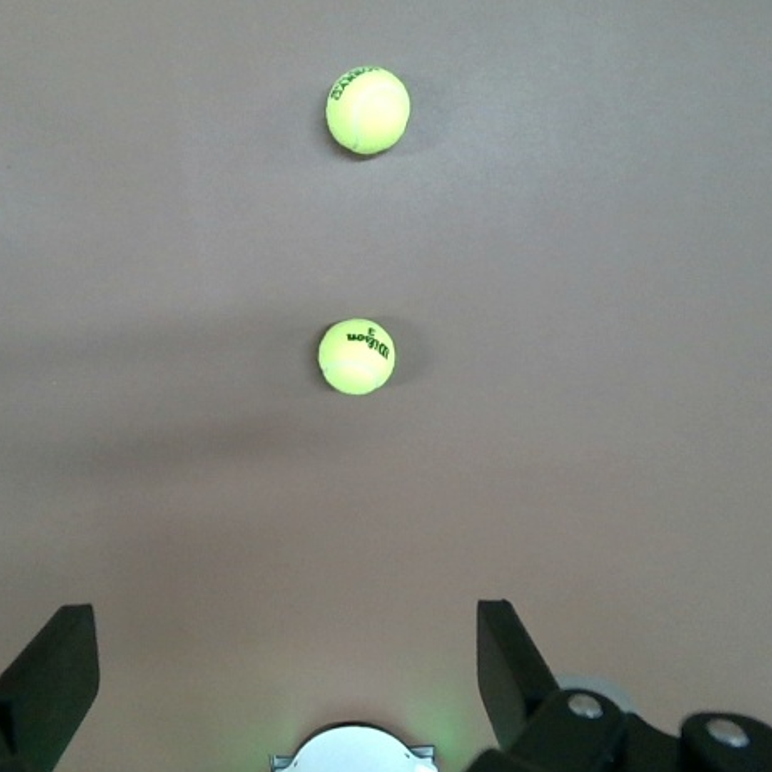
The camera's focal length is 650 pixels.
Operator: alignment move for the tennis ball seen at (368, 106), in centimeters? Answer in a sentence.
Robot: Aligning the claw with the tennis ball seen at (368, 106) in the tool frame takes 4 cm right and 23 cm up.
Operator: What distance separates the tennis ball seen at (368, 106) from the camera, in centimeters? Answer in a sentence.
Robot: In this image, the depth of the tennis ball seen at (368, 106) is roughly 51 cm.
